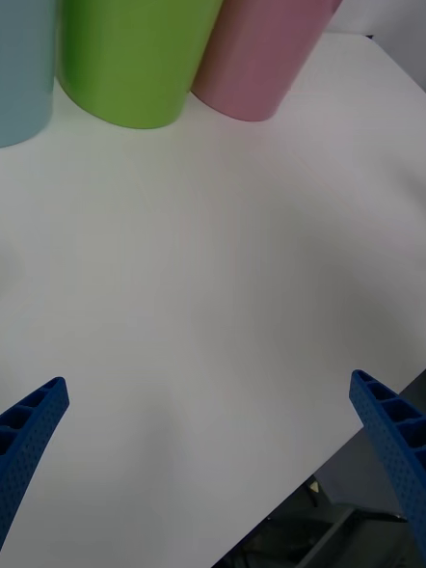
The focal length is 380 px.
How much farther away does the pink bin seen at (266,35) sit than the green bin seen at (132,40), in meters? about 0.069 metres
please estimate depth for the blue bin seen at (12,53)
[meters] about 0.274 metres
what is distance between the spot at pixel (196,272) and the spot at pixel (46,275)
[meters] about 0.123 metres
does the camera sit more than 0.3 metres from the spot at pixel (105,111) yes
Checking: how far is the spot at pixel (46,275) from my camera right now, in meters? about 0.292 metres
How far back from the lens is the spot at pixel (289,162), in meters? about 0.478 metres
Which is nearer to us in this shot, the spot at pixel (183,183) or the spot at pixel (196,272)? the spot at pixel (196,272)
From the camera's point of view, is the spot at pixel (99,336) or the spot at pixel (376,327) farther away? the spot at pixel (376,327)
